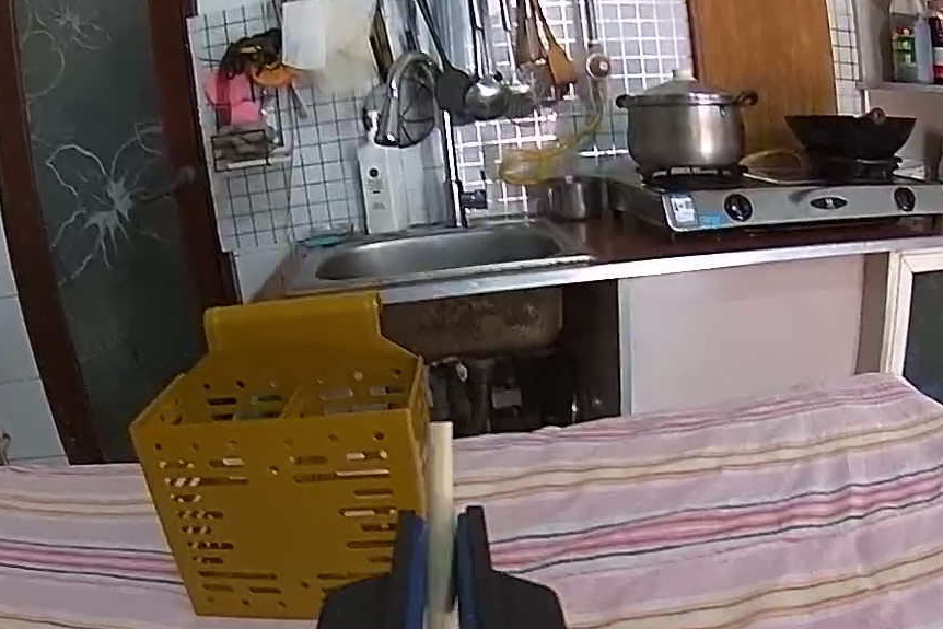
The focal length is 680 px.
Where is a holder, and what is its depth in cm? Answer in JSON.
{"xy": [284, 496], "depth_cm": 33.4}
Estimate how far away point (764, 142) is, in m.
1.523
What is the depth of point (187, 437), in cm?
32.6
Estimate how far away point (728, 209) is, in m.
1.105
